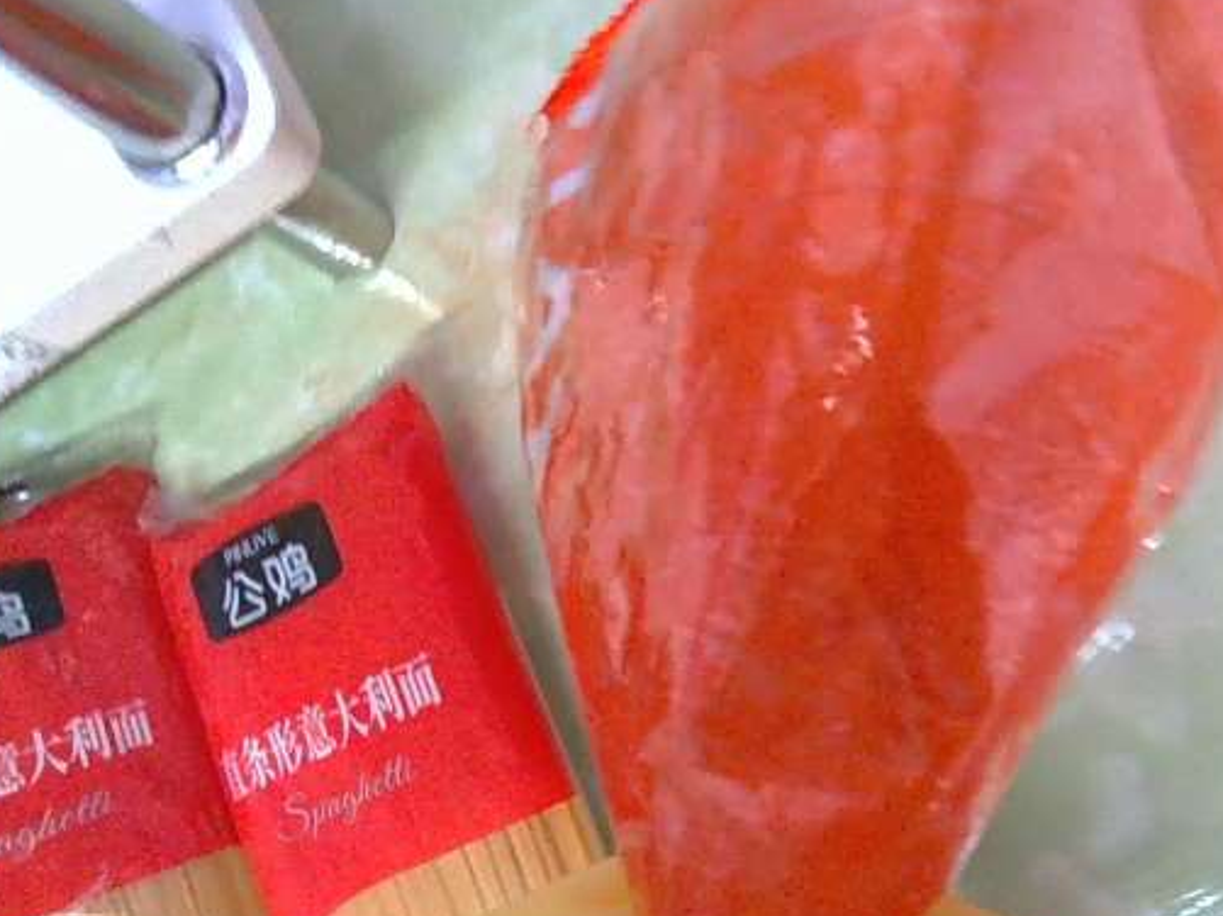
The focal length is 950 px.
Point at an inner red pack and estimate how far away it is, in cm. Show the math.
Position in the image: (369, 700)
Edge pixels: (215, 746), (509, 635)
Apparent size = sqrt((509 - 215)^2 + (746 - 635)^2) = 314 px
Physical size: about 7.3 cm
Distance = focal length * physical size / apparent size = 950 * 7.3 / 314 = 22.1 cm
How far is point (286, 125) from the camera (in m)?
0.194
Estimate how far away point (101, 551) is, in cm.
23.9
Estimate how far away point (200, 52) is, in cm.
19.1
